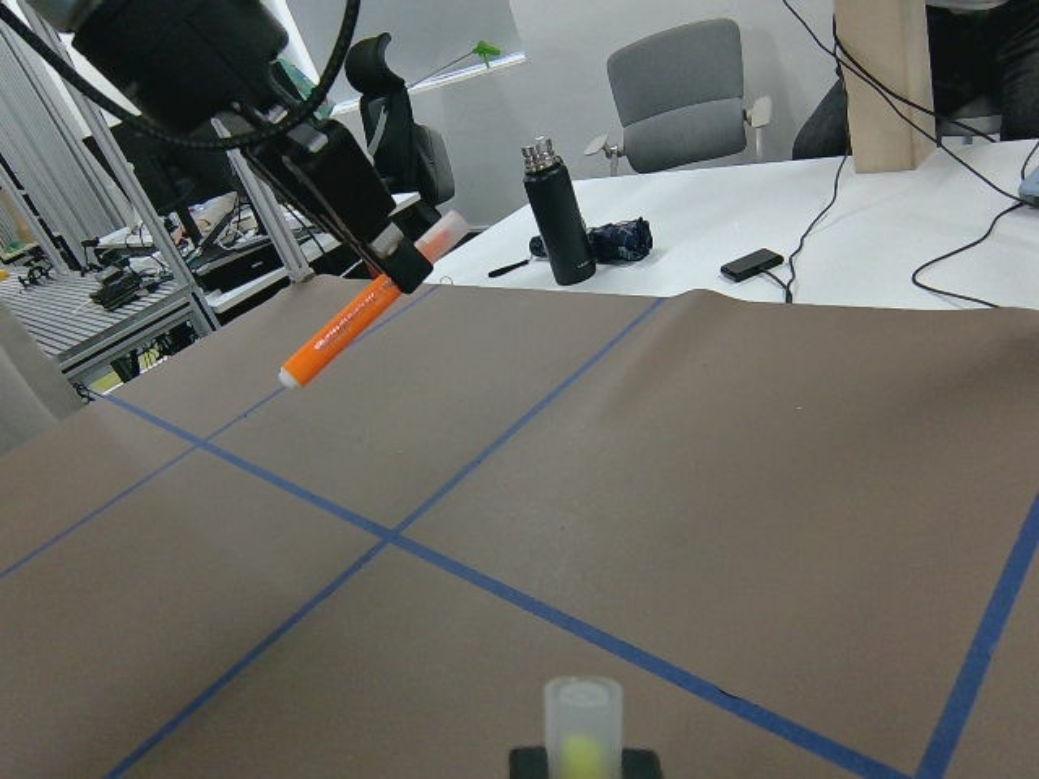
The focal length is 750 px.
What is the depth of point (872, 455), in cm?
50.2
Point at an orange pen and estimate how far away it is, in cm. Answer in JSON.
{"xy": [448, 231], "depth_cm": 38.7}
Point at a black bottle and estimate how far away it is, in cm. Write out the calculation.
Location: (549, 190)
Opposite edges: (535, 142), (576, 281)
Size in pixels = √((576 − 535)² + (281 − 142)²) = 145 px
Actual size ≈ 22.4 cm
Depth = focal length × actual size ÷ size in pixels = 750 × 22.4 ÷ 145 = 115.9 cm
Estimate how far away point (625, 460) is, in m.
0.588
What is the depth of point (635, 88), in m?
2.521
